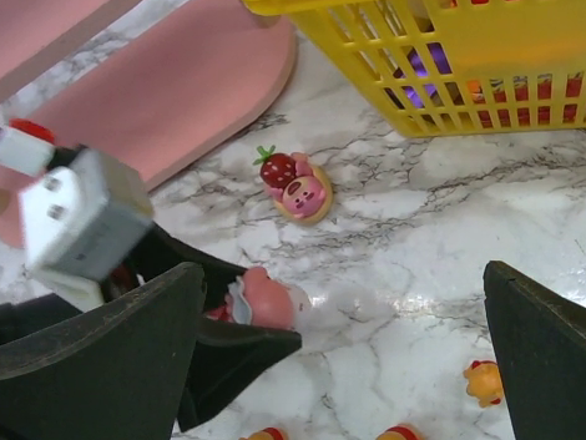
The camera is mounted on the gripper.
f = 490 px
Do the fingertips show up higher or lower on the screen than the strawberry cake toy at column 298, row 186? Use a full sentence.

In the picture, the fingertips appear lower than the strawberry cake toy at column 298, row 186.

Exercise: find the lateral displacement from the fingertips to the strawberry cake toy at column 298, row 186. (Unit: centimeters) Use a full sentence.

The off-center distance of the strawberry cake toy at column 298, row 186 from the gripper centerline is 4.5 cm to the left.

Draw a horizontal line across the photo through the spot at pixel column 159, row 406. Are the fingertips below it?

No.

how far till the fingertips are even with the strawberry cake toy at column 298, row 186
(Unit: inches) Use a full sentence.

The axial distance from the jaws to the strawberry cake toy at column 298, row 186 is 8.0 in.

